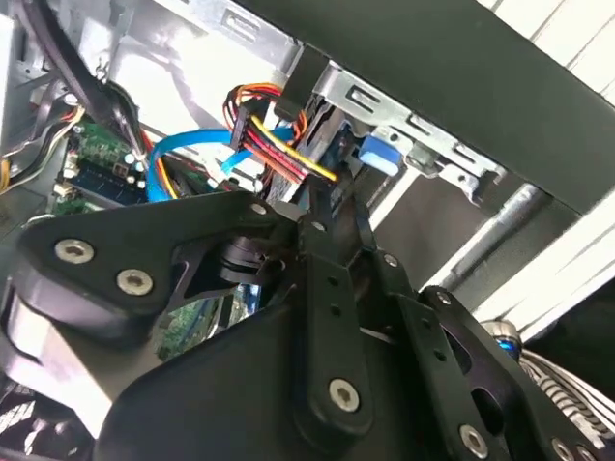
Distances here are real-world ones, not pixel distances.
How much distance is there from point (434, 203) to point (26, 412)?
1.234 feet

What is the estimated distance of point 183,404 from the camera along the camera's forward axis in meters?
0.06

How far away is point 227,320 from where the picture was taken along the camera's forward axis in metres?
0.34

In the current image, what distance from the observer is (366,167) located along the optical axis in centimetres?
16.6

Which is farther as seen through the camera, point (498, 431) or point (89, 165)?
point (89, 165)

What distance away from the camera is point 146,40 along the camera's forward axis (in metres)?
0.28

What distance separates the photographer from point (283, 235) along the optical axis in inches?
4.43

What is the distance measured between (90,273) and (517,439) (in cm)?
9.2

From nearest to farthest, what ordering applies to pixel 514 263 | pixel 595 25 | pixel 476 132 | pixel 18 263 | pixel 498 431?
pixel 18 263
pixel 498 431
pixel 476 132
pixel 514 263
pixel 595 25

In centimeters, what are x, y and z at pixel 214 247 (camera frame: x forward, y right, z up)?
(9.9, -2.4, -0.4)

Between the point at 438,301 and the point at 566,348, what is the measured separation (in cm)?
65.3

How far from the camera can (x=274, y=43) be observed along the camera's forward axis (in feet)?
0.41

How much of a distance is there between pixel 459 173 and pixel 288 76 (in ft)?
0.27

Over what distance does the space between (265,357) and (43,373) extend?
0.04 metres

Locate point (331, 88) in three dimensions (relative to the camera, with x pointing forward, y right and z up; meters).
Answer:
(0.132, 0.008, 0.049)

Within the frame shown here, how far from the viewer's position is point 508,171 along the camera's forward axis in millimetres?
151

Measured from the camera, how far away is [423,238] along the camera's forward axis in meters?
0.24

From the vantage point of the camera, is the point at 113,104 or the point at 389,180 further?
the point at 113,104

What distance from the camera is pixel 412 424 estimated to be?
0.237 feet

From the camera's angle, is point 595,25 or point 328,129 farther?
point 595,25

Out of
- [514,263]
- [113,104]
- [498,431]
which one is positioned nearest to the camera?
[498,431]

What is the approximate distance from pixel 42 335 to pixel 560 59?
361 mm

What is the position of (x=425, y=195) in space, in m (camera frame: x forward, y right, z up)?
(0.260, 0.080, 0.024)
